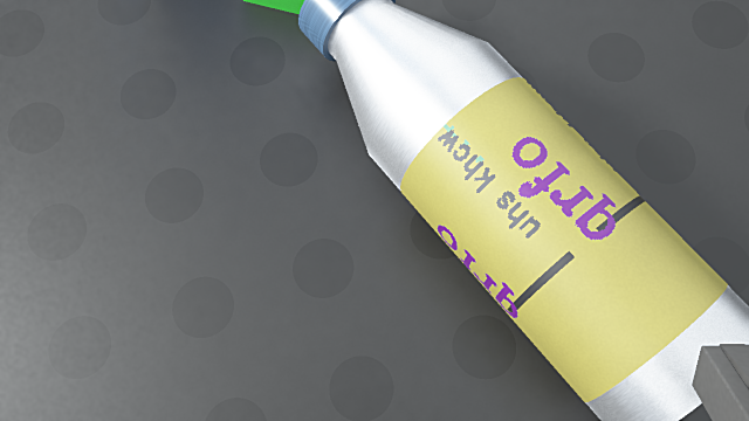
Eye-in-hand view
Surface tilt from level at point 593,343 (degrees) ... 45
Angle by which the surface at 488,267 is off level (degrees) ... 69
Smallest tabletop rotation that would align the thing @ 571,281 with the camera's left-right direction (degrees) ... 51
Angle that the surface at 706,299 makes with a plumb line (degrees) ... 67
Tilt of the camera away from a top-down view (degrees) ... 19
